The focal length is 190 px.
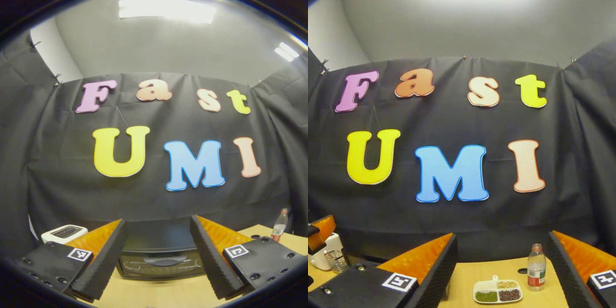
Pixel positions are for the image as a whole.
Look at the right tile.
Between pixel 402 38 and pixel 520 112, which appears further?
pixel 402 38

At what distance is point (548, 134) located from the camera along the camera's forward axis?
870mm

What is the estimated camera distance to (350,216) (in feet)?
2.629

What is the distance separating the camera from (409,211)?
2.644 feet

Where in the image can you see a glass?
(337, 260)

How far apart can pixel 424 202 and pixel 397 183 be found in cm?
16.7

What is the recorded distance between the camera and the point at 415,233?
0.776 m

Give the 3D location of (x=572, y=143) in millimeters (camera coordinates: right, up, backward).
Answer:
(591, 67, -852)

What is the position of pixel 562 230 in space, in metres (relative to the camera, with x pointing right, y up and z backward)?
(0.474, -0.429, -0.722)

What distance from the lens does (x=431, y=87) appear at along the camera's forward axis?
3.121 ft

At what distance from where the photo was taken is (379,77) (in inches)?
38.57

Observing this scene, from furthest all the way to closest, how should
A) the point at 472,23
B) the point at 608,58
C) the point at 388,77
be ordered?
the point at 472,23 > the point at 388,77 > the point at 608,58

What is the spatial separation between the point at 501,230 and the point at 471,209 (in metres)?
0.179

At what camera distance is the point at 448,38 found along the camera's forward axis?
5.678ft

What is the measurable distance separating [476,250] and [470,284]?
25.2 cm

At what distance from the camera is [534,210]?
0.771 metres

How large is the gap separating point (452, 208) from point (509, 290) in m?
0.475

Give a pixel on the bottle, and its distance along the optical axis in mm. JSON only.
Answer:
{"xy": [536, 268], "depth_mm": 400}

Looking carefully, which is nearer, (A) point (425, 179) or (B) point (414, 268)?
(B) point (414, 268)
